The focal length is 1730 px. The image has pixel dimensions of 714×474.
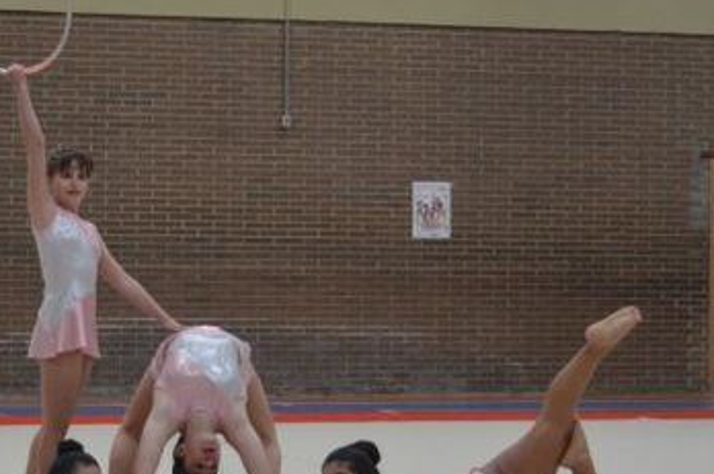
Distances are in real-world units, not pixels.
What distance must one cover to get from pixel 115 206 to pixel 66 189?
8677 millimetres

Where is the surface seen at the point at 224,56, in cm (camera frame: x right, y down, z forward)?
(-127, -174, 1669)

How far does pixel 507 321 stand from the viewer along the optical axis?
17477 millimetres

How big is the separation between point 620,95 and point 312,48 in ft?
10.7

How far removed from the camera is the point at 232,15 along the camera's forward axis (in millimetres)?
16718

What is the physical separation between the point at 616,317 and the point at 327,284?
1069cm

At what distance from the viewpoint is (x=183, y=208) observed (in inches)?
651

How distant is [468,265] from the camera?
57.1ft

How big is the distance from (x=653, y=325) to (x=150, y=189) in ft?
17.8

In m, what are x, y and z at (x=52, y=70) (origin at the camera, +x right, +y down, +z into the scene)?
(-2.88, -1.58, 16.32)

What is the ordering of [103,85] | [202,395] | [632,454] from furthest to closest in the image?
[103,85]
[632,454]
[202,395]

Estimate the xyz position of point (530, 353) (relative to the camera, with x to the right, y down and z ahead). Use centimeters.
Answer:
(173, 117, 1752)

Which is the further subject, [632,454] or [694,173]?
[694,173]

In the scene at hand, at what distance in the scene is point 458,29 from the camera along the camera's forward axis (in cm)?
1743

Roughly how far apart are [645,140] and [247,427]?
11579mm

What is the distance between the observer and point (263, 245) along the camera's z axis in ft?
55.1

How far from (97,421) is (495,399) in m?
4.67

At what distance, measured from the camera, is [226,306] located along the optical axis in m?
16.7

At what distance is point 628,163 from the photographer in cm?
1792

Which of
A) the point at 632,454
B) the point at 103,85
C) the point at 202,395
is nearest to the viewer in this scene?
the point at 202,395

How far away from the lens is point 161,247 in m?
16.5

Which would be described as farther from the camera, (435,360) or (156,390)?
(435,360)
